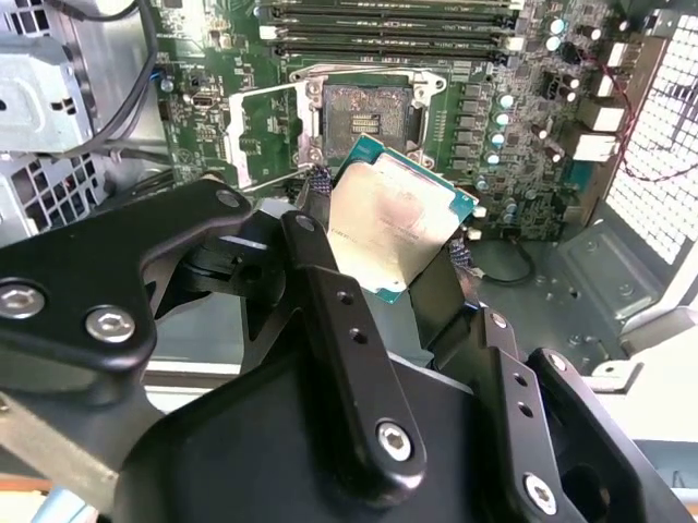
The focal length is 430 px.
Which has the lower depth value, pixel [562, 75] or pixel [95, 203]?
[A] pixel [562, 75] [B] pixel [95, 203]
[A]
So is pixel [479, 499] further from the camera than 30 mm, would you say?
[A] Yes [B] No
[A]
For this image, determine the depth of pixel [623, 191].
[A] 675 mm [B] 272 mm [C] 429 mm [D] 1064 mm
[B]
